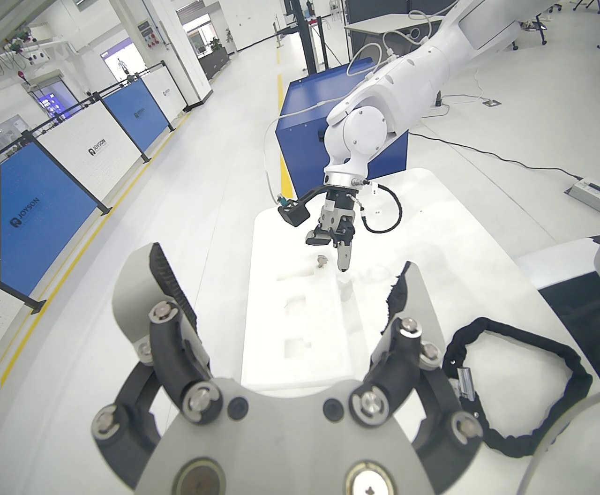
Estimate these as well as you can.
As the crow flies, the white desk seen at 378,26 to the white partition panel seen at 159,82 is 185.9 inches.
